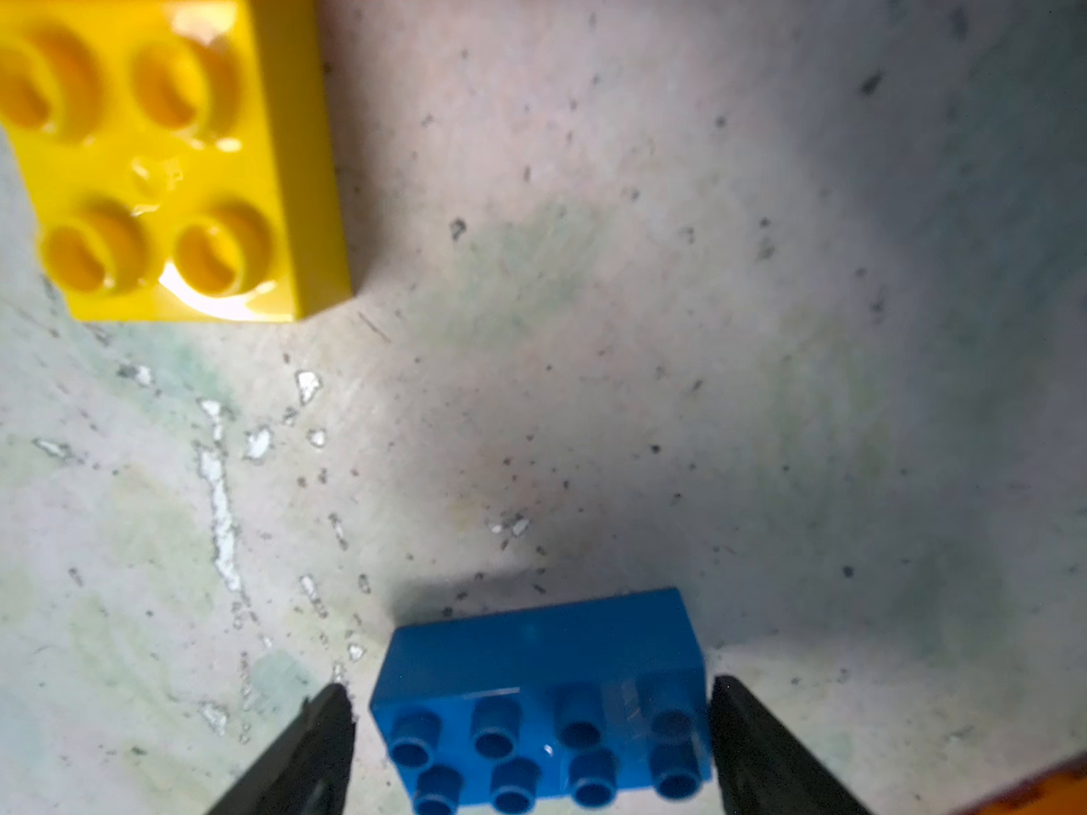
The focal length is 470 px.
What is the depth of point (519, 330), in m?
0.080
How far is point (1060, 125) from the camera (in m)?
0.067
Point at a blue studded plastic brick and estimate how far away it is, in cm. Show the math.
Location: (533, 705)
Edges: (382, 735), (705, 690)
Apparent size = √((705 − 382)² + (735 − 690)²) = 326 px
True size ≈ 6.1 cm
Distance from the camera = focal length × true size / apparent size = 470 × 6.1 / 326 = 8.8 cm
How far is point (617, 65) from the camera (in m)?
0.066
